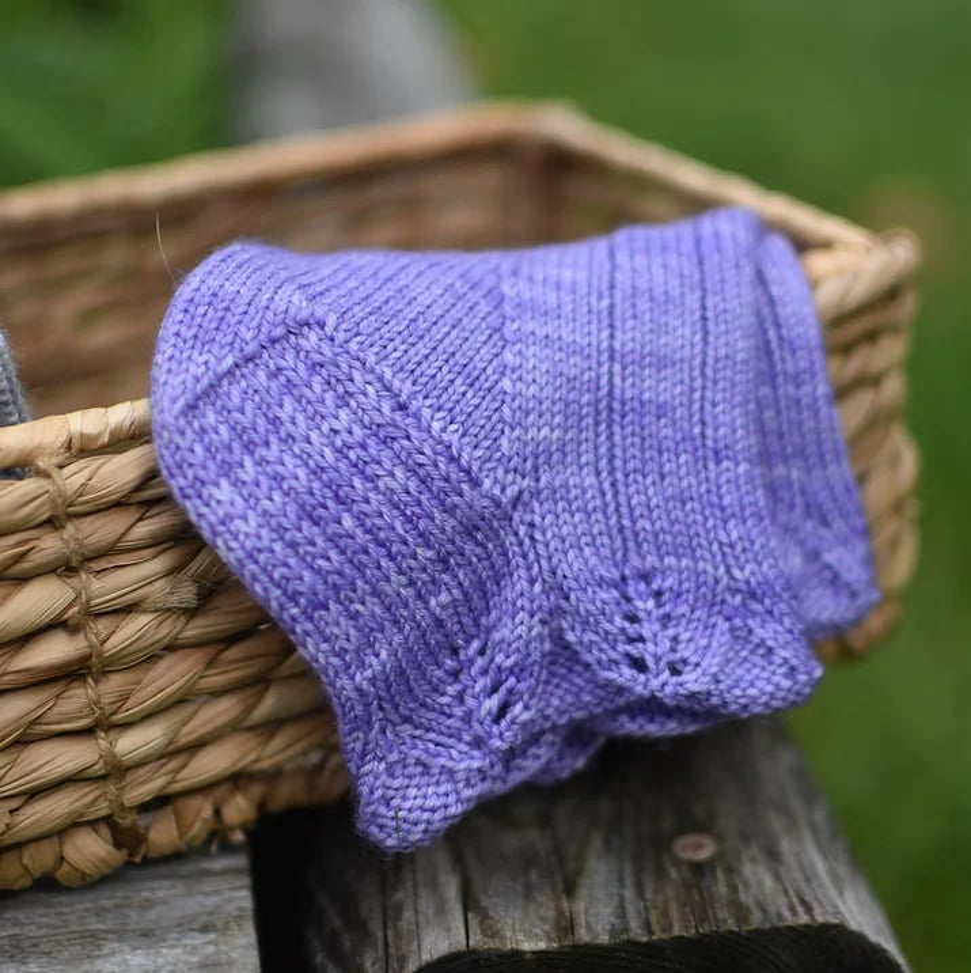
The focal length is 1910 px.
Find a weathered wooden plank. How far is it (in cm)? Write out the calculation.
Pixel: (588, 873)
Edge pixels: (257, 900), (849, 856)
Span in pixels = √((849 - 257)² + (900 - 856)²) = 594 px
True span ≈ 9.0 cm
Distance = focal length × true span / span in pixels = 1910 × 9.0 / 594 = 28.9 cm
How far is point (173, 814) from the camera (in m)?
0.280
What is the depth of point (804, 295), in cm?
29.5
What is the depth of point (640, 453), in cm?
27.8
